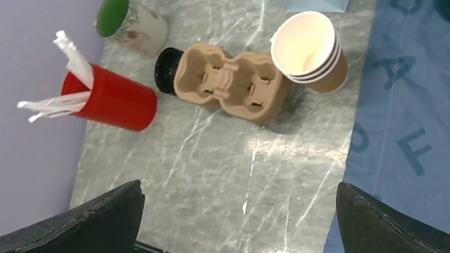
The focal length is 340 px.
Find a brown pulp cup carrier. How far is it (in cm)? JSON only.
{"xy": [246, 83], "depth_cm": 57.9}
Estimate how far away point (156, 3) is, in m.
0.798
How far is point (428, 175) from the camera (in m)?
0.439
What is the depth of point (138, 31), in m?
0.698
